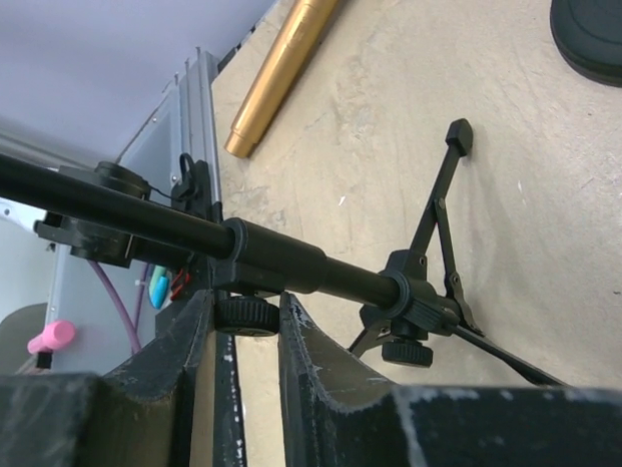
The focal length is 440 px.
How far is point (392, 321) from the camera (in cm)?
19.0
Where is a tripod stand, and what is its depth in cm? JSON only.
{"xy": [21, 184], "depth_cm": 10.4}
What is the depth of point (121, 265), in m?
0.406
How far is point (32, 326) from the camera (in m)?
1.111
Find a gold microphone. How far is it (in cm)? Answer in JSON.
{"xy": [284, 73], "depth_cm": 39.5}
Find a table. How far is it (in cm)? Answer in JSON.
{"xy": [522, 150], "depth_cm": 23.0}
